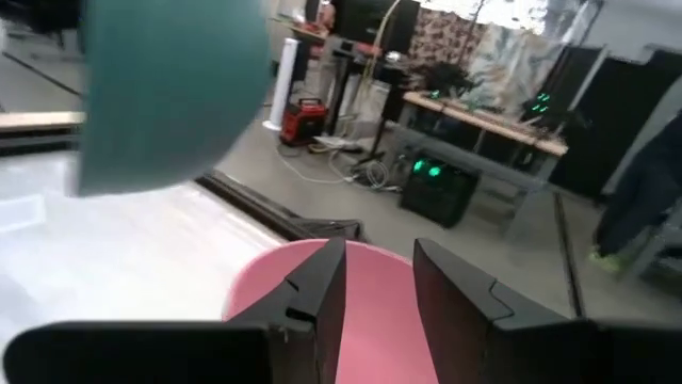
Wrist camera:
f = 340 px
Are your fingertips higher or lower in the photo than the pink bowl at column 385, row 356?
Higher.

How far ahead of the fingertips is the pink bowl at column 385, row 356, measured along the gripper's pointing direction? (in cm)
11.5 centimetres.

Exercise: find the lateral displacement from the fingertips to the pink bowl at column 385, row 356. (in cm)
2.3 centimetres right.

